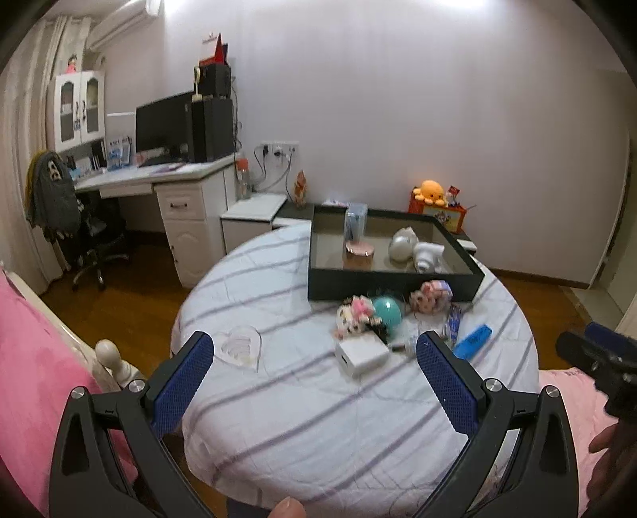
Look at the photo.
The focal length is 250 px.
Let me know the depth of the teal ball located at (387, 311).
293 millimetres
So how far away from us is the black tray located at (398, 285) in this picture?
323 millimetres
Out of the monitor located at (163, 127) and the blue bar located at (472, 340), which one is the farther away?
The monitor
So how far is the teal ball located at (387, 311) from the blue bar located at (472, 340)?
126 millimetres
